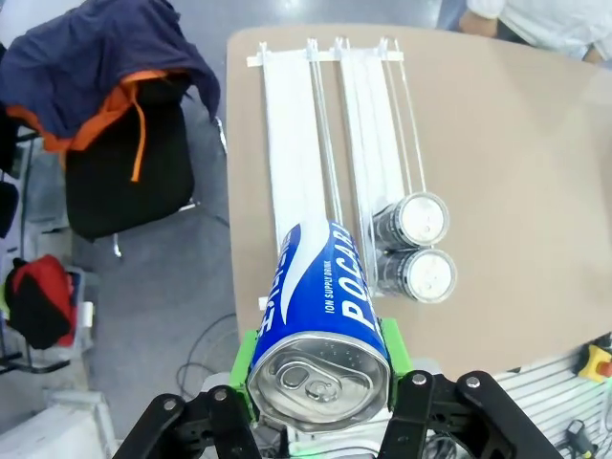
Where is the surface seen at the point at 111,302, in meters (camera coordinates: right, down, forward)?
(-0.848, 0.292, 1.329)

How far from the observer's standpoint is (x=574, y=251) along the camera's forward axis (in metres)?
0.497

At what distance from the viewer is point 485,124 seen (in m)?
0.506

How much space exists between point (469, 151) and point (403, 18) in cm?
144.5

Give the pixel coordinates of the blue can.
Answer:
[321,296]

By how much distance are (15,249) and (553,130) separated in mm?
1934

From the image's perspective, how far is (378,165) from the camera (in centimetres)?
48.4

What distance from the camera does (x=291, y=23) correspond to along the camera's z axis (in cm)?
149.4

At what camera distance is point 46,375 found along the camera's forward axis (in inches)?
49.53

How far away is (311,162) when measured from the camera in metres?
0.481

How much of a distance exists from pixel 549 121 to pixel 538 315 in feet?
1.158

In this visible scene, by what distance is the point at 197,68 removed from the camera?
86.4 cm

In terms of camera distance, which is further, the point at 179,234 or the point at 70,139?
the point at 179,234

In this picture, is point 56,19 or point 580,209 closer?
point 580,209

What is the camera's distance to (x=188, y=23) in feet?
4.856

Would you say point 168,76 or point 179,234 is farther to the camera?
point 179,234

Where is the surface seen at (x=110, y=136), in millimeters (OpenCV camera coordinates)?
(-642, -324, 982)

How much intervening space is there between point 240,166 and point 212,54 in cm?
129.8
